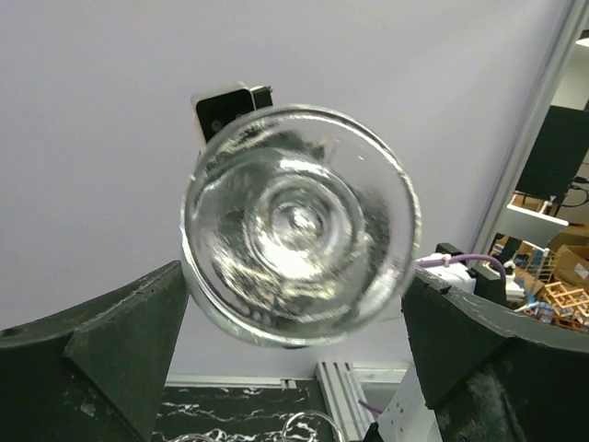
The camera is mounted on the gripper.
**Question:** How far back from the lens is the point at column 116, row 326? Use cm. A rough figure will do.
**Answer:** Maybe 9 centimeters.

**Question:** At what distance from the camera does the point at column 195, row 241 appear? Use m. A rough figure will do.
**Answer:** I'd estimate 0.07 meters.

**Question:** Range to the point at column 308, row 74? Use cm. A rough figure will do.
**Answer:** That's 62 centimeters.

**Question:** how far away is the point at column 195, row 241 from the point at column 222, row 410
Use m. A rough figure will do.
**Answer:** Somewhere around 0.74 meters.

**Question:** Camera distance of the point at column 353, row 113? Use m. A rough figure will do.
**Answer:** Roughly 0.66 meters from the viewpoint.

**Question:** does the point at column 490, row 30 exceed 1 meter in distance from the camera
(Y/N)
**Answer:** N.

